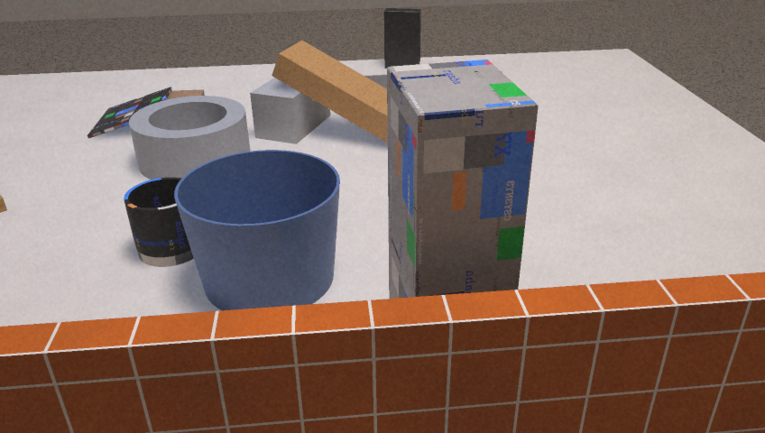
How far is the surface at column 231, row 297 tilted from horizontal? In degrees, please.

84 degrees

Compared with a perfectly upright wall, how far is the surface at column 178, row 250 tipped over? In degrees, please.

2 degrees

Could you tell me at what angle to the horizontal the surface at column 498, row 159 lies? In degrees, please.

90 degrees

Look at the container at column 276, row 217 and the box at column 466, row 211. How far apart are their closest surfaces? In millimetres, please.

60 millimetres

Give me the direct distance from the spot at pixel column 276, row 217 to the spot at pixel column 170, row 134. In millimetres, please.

163 millimetres

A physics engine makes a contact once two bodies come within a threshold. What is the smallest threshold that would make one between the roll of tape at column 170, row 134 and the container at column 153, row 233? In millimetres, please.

89 millimetres

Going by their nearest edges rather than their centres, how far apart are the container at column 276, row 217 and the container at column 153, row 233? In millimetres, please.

14 millimetres

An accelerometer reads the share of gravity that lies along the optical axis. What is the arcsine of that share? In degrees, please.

30 degrees

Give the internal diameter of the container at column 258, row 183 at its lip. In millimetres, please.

109 millimetres

